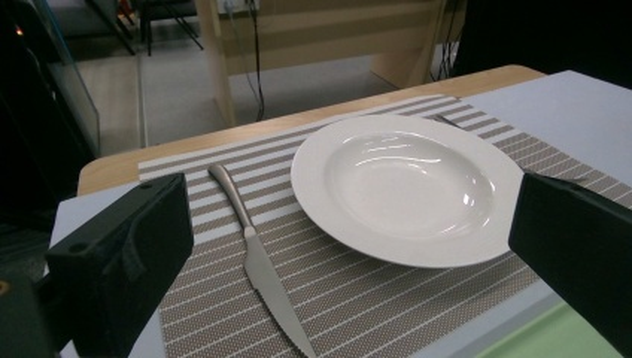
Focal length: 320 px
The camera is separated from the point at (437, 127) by 36 cm.
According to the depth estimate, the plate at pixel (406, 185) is 33 cm from the camera.
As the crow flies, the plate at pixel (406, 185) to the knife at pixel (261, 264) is 16 cm.
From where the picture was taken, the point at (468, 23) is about 150 cm away.
